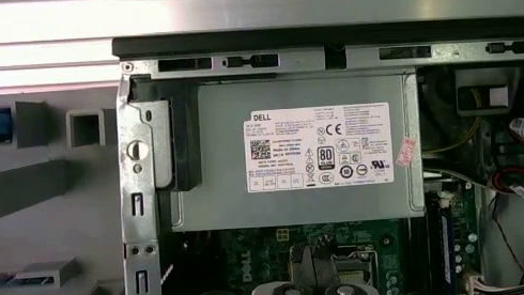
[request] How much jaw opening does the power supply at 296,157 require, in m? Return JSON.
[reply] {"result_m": 0.076}
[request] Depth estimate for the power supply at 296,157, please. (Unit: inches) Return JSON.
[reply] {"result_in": 8.8}
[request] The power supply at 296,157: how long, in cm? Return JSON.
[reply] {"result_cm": 11.2}
